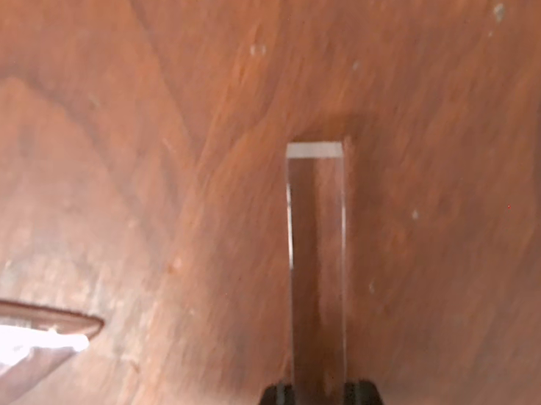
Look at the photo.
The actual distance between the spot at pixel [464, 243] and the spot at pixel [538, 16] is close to 4.2 cm.
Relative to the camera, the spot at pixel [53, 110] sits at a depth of 9.3 cm.
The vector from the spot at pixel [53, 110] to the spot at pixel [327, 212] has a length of 5.2 cm.
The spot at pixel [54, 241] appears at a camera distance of 10.0 cm.
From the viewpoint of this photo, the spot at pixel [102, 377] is 10.8 cm away.
